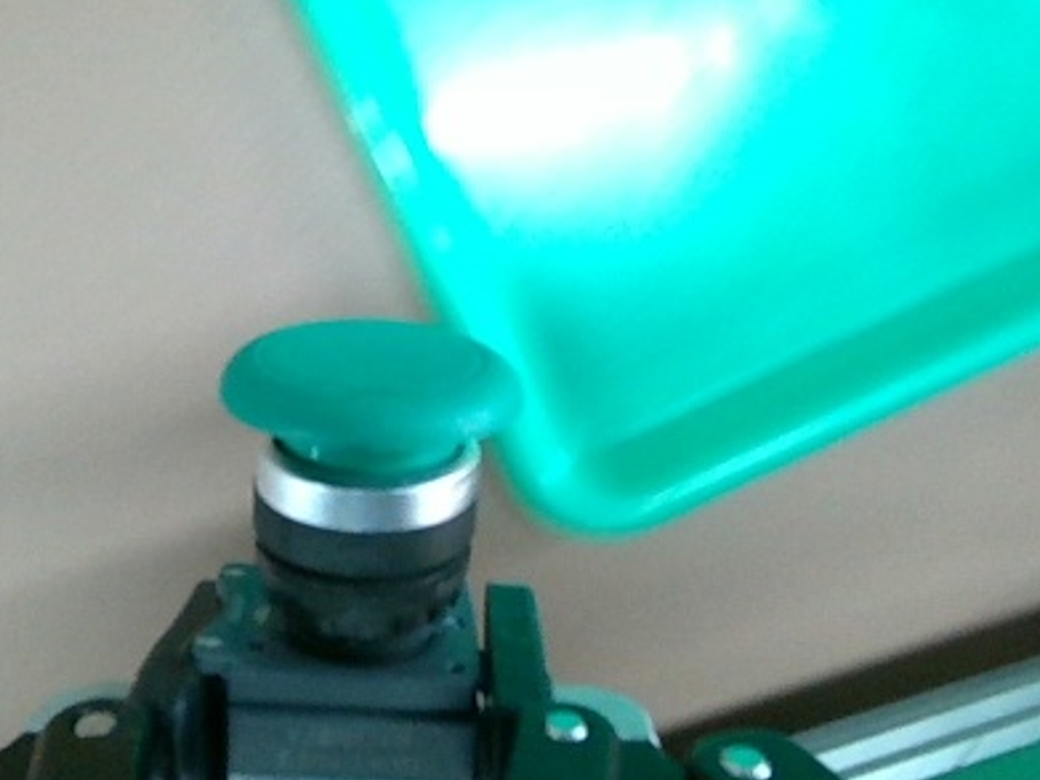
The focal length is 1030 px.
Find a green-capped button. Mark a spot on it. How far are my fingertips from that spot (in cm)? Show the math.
Where the fingertips would meet: pixel (367, 648), depth: about 16.4 cm
Green-capped button: pixel (371, 400), depth: about 13.4 cm
Ahead = object depth - fingertip depth = 13.4 - 16.4 = -3.0 cm
Right of the fingertips: about 0.3 cm
Down from the fingertips: about -4.3 cm
Total distance = sqrt(ahead^2 + right^2 + down^2) = sqrt((-3.0)^2 + 0.3^2 + (-4.3)^2) = 5.3 cm
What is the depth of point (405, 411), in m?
0.131
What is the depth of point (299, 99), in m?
0.302
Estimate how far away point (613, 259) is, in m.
0.305
